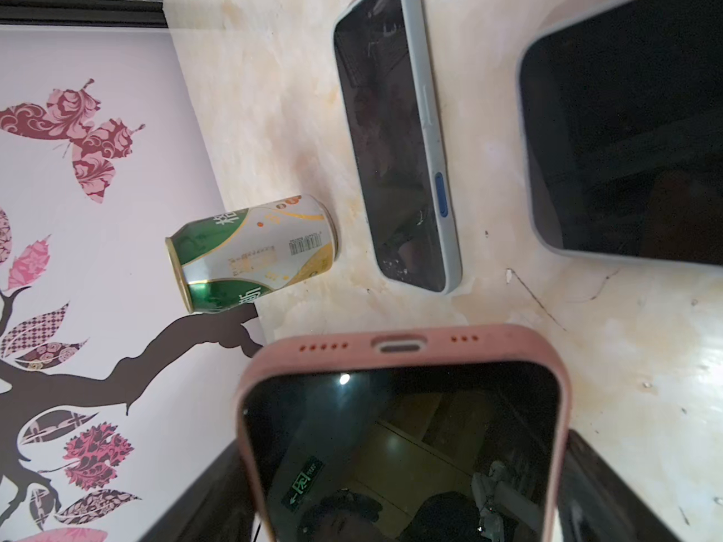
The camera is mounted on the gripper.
Please compare the spot at pixel 242,6 and the spot at pixel 363,531 and say which is nearer to the camera. Answer in a sentence.
The nearer one is the spot at pixel 363,531.
Tell me the distance between the spot at pixel 384,32 and the spot at pixel 363,531. Round it. Answer in a sentence.
It comes to 18 centimetres.
Does the spot at pixel 384,32 appear closer to the camera than the spot at pixel 573,318 in this picture? Yes or no?
no
Report the depth value at the spot at pixel 459,31. Round it. Answer in a sentence.
I'd say 15 centimetres.
If I'm looking through this camera, how far away is the spot at pixel 696,37? Round it. Tell me briefly.
Somewhere near 8 centimetres.
